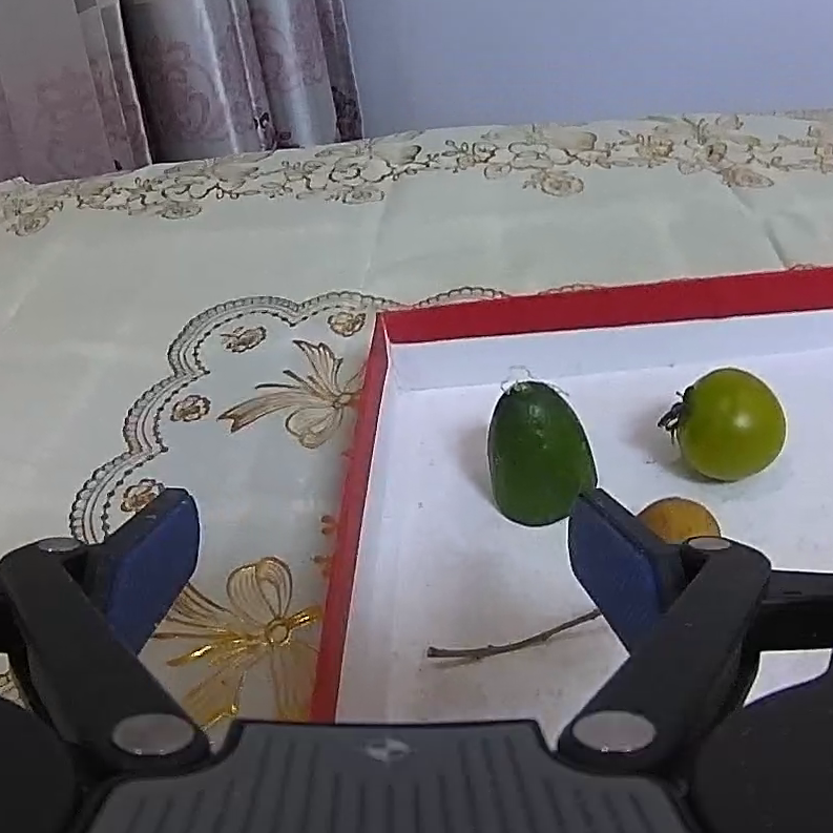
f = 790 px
Prompt: Scanning upward from the bottom edge of the image, which of the dark green oval fruit at (538,451) or the twig do you hit last?
Response: the dark green oval fruit

Prompt: Starting your eye at the twig in the image and moving it to the small brown fruit at (683,518), does your gaze move right or left?
Response: right

Prompt: Someone behind the camera is looking at the dark green oval fruit at (538,451). Which way should they turn their head to see the small brown fruit at (683,518), right or left?
Response: right

Prompt: If the green round fruit at (733,423) rolls and bumps the twig, does the twig get pushed left or right as the camera sees it?
Response: left

Prompt: If you edit the photo so the dark green oval fruit at (538,451) and the green round fruit at (733,423) trade places, would the green round fruit at (733,423) then be on the left or right of the dark green oval fruit at (538,451)?
Response: left

